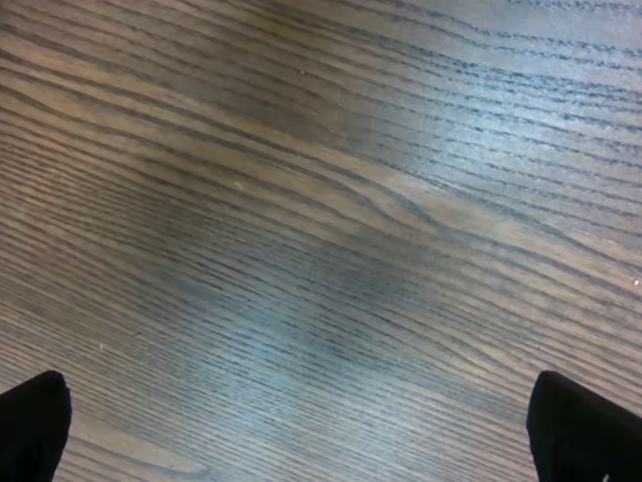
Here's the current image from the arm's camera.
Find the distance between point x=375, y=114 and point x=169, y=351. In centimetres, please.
13.2 centimetres
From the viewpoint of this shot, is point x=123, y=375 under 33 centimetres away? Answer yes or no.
yes
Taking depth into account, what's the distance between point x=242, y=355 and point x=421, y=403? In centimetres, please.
7.8 centimetres
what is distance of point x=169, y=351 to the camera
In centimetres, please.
18.8 centimetres
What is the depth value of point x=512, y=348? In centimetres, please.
17.4 centimetres
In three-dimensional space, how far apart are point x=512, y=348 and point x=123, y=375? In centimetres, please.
16.8 centimetres
